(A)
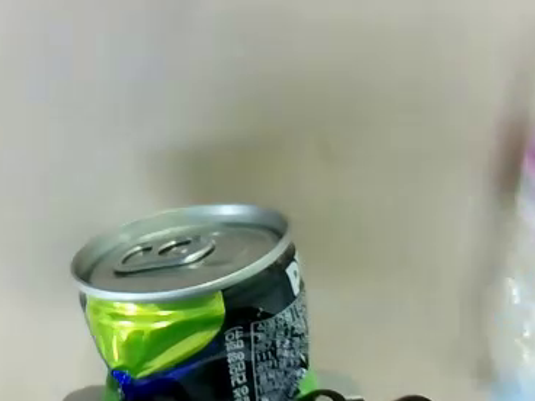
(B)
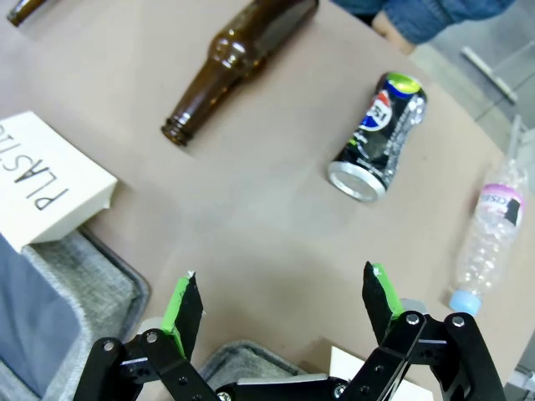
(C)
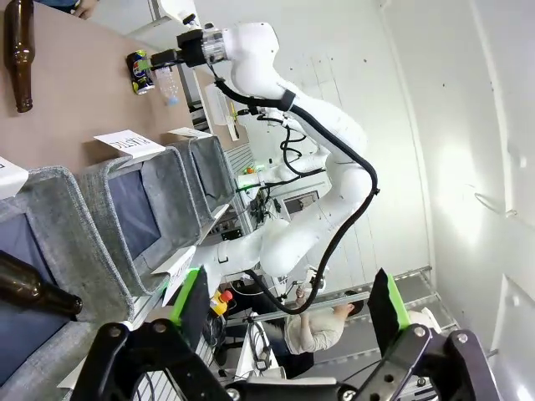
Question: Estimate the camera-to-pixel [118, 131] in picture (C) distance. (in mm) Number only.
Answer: 599

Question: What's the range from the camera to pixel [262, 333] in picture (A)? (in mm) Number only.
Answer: 112

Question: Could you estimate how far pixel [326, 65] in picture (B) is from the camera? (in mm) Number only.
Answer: 247

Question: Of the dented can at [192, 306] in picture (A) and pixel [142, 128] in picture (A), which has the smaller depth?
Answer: dented can at [192, 306] in picture (A)

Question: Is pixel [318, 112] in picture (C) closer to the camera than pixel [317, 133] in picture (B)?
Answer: No.

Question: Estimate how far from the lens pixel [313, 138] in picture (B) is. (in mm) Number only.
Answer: 230

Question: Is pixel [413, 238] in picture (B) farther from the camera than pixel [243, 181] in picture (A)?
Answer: Yes.

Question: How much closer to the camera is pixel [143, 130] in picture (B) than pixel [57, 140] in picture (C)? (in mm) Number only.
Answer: 211

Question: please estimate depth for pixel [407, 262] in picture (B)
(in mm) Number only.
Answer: 221

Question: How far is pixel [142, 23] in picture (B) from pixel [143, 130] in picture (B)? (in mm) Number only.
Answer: 112

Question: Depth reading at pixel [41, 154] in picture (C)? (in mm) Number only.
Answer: 379

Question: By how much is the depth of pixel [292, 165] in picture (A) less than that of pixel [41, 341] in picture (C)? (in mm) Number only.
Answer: 73

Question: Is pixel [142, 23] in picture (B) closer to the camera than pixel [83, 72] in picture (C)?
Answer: Yes.

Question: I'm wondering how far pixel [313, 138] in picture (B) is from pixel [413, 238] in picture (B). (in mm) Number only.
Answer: 113

